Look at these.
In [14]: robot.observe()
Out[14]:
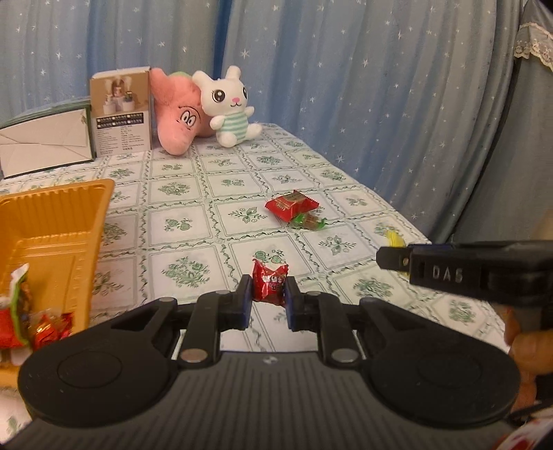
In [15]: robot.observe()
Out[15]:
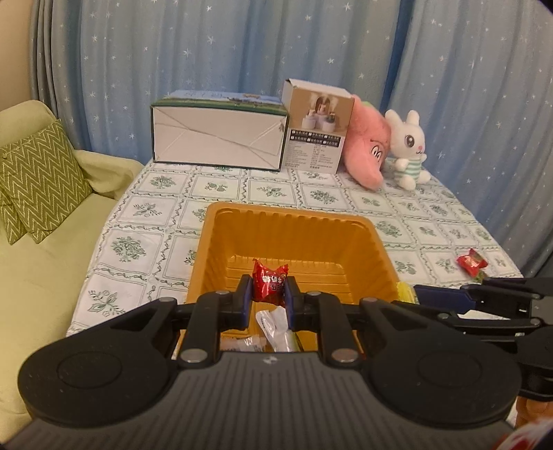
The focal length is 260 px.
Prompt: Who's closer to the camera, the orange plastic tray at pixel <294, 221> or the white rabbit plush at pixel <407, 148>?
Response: The orange plastic tray.

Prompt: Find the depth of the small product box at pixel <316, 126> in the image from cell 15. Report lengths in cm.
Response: 51 cm.

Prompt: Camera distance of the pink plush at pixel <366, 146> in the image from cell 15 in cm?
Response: 55 cm.

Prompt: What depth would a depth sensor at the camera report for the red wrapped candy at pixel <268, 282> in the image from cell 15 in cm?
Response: 14 cm.

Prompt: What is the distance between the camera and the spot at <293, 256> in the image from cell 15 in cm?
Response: 34 cm.

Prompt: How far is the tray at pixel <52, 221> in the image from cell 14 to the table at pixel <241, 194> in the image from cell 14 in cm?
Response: 30 cm.

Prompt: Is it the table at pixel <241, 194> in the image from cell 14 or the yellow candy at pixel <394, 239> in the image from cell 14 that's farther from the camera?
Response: The table.

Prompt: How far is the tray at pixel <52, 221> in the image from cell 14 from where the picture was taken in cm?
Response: 27 cm.

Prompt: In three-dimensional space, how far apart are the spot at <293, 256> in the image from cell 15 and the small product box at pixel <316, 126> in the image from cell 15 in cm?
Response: 30 cm.

